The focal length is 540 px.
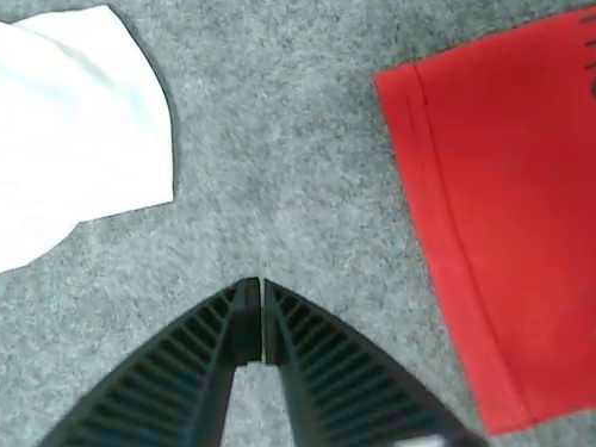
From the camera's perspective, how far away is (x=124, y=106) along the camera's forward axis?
23.7 centimetres

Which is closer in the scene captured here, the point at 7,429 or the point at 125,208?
the point at 125,208

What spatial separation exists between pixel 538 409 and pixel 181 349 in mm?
165

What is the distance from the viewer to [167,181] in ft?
0.79

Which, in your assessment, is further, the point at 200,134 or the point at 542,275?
the point at 200,134

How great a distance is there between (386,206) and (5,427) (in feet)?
0.71

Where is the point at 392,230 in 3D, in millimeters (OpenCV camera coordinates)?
(40, 3, 229)

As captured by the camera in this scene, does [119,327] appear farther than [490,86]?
Yes

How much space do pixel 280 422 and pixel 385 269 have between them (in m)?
0.08

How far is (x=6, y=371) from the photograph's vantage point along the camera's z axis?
26.8 centimetres

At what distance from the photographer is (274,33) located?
23.3 cm

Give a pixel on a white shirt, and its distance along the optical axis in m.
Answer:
(30, 140), 0.239 m

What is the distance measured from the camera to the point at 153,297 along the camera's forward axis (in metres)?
0.25

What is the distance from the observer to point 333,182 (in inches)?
9.10

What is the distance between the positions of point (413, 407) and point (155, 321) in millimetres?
185

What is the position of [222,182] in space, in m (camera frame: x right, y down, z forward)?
(-0.034, -0.018, 0.239)

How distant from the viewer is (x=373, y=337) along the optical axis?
9.17 inches

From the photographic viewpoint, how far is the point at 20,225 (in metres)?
0.25
